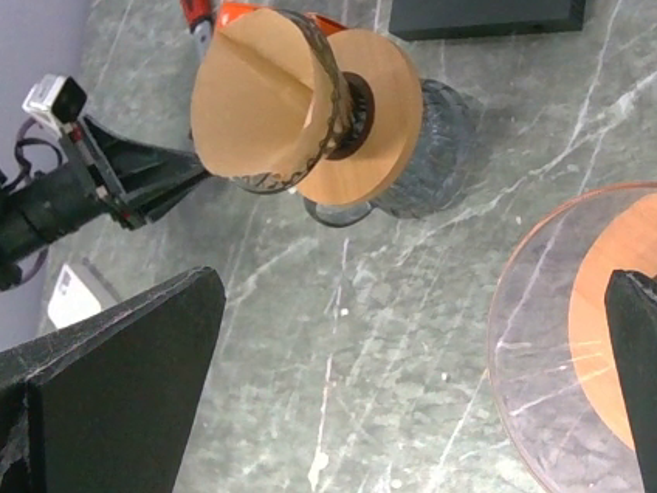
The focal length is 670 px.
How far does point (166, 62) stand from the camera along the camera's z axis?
791 millimetres

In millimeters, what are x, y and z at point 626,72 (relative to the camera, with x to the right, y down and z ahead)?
(201, -118, 423)

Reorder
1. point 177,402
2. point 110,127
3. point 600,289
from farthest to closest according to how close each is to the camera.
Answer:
point 110,127 > point 600,289 > point 177,402

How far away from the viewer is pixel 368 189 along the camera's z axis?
1.415ft

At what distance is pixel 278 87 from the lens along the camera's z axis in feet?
1.26

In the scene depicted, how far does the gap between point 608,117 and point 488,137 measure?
0.308ft

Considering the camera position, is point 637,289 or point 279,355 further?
point 279,355

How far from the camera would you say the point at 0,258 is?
61.6 centimetres

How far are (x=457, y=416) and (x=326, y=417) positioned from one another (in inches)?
5.22

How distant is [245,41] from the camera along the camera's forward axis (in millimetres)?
398

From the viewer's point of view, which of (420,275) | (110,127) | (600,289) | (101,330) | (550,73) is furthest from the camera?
(110,127)

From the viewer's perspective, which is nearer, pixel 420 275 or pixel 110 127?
pixel 420 275

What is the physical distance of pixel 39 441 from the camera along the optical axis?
3.60 inches

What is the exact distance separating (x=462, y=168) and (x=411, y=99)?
0.316ft

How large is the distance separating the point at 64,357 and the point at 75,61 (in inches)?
36.84

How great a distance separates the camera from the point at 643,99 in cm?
41.4

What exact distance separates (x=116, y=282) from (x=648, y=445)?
2.505 feet

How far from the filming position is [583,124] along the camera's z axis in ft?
1.45

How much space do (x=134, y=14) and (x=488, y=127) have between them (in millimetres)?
537

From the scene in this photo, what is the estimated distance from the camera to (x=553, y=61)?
1.509 ft

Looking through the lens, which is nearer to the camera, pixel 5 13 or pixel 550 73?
pixel 550 73

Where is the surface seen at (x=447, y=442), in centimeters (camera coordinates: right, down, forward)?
(8.9, 14.5, 50.2)

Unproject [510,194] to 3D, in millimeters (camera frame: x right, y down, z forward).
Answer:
(134, -38, 478)
